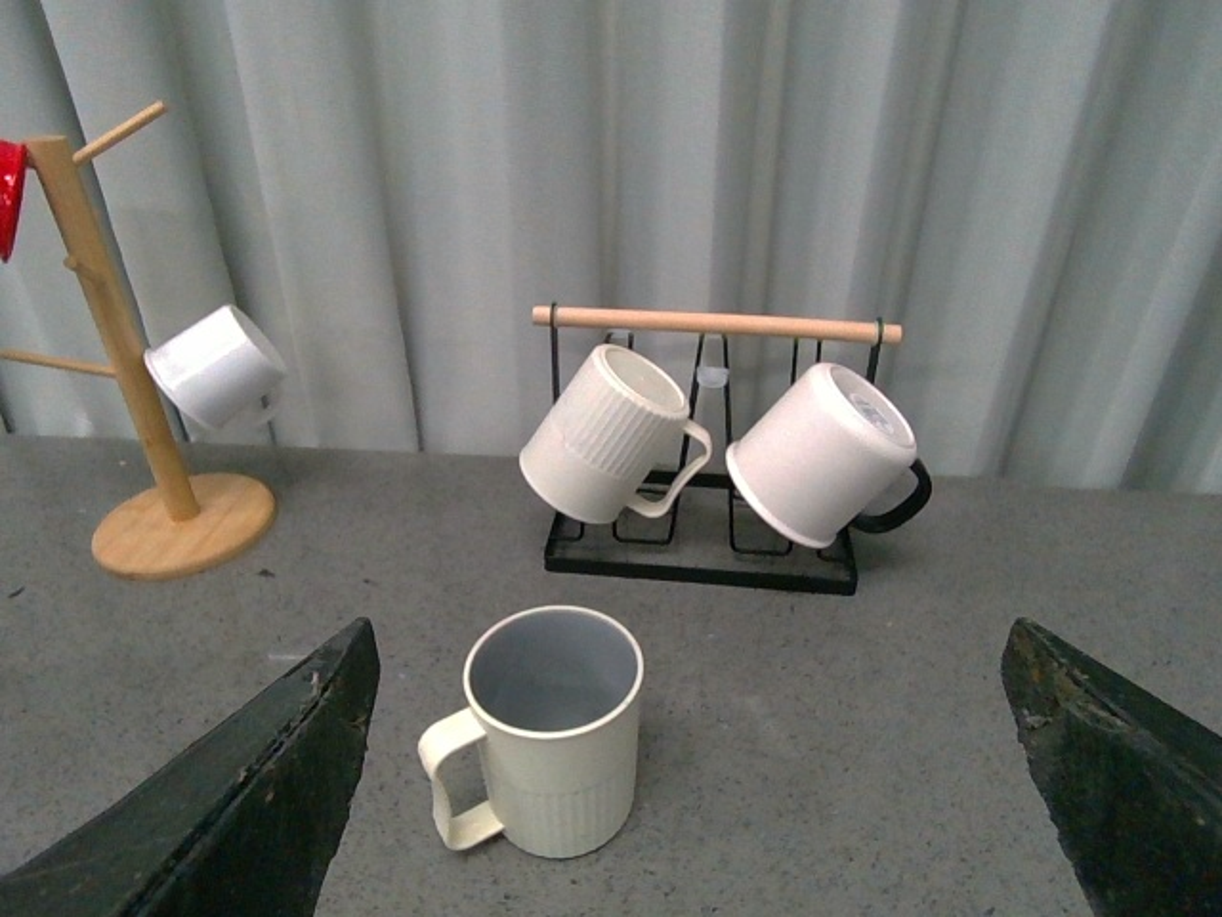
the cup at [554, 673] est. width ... 9.1cm
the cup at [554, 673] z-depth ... 40.8cm
